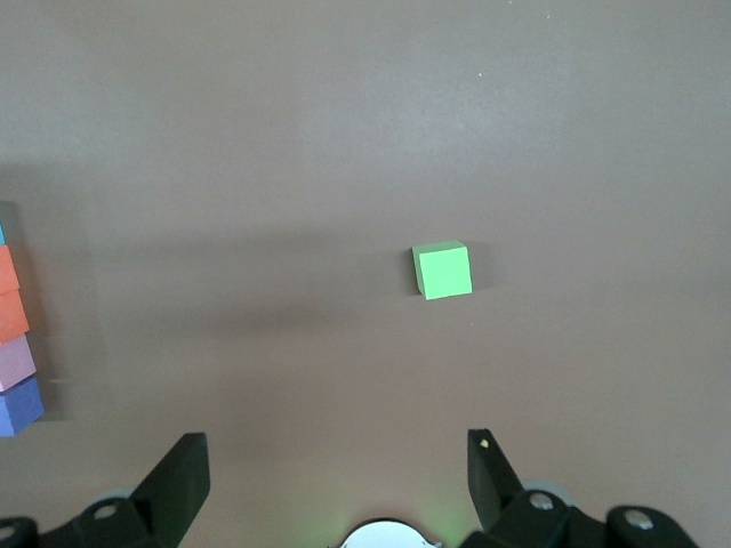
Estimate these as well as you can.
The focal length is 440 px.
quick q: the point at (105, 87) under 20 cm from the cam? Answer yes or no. no
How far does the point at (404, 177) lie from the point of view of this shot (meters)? 0.572 m.
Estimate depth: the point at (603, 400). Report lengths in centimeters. It's about 64.8 cm away.
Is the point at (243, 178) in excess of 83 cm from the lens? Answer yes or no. no
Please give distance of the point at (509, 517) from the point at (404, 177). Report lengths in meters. Approximately 0.506 m.
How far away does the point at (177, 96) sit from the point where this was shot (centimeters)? The depth is 54.7 cm.
